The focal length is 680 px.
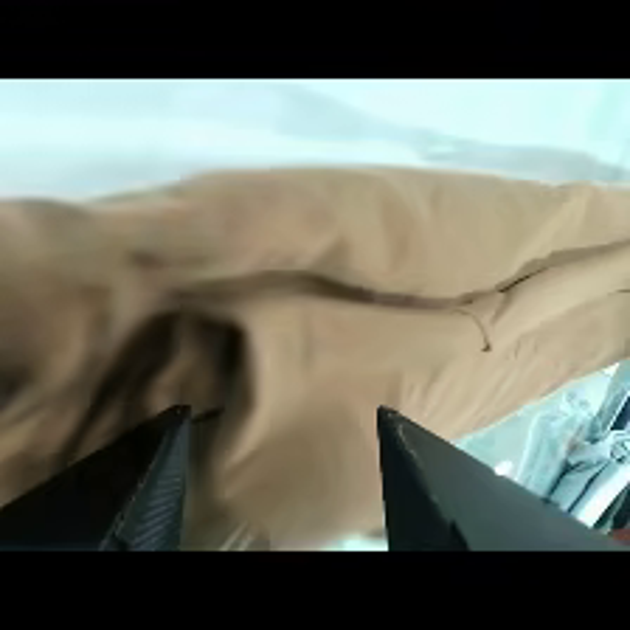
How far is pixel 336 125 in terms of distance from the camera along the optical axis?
214mm

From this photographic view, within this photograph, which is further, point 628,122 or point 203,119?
point 628,122

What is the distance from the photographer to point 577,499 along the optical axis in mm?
819

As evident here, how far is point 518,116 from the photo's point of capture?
0.30m

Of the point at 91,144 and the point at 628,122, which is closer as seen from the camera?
the point at 91,144

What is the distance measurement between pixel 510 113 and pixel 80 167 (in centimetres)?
20.2

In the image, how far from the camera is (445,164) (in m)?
0.28

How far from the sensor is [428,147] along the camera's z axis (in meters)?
0.26

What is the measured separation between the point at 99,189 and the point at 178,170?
23mm

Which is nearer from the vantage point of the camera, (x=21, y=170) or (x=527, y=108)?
(x=21, y=170)

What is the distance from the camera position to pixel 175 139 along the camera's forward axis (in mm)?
174

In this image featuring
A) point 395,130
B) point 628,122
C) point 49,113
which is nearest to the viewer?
point 49,113

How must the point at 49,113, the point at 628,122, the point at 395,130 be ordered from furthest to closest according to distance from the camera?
the point at 628,122 → the point at 395,130 → the point at 49,113

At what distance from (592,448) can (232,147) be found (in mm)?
750

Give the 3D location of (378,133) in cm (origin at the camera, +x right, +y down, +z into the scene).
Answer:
(2.9, -6.6, 23.2)

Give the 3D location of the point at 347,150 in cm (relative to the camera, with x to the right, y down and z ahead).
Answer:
(1.8, -5.8, 22.5)

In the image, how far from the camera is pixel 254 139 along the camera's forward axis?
193 mm

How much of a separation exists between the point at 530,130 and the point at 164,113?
204 mm

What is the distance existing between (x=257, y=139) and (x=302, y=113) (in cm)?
1.8

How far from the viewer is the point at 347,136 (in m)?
0.22

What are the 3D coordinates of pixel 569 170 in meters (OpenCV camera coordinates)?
(0.150, -0.085, 0.367)

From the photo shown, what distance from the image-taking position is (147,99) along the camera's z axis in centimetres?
16.2
